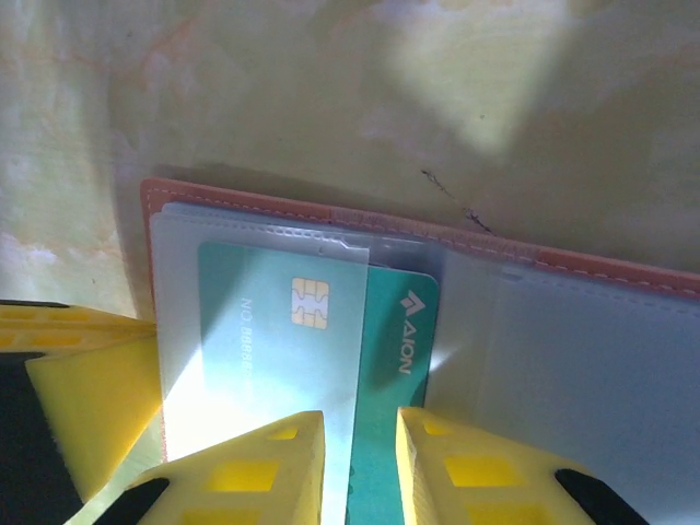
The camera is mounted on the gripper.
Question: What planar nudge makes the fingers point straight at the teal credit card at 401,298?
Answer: Move the gripper 0.3 in to the right and 1.2 in up.

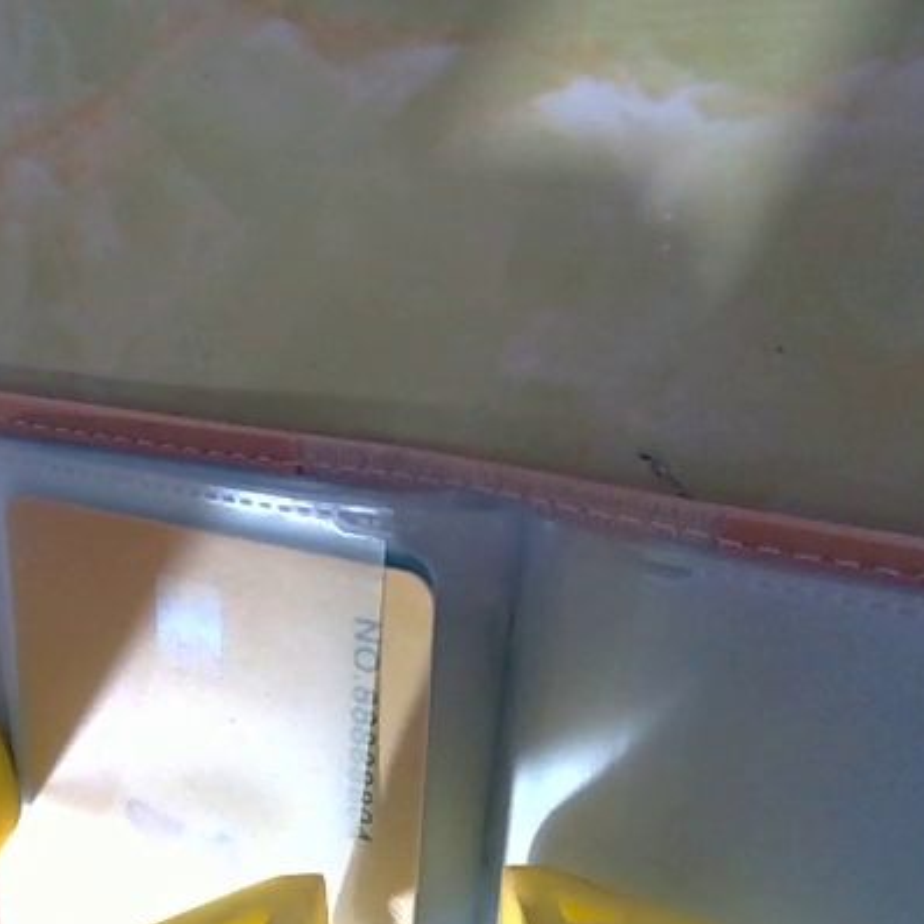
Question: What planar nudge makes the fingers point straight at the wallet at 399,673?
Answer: Move the gripper 0.1 in to the left and 1.0 in up.

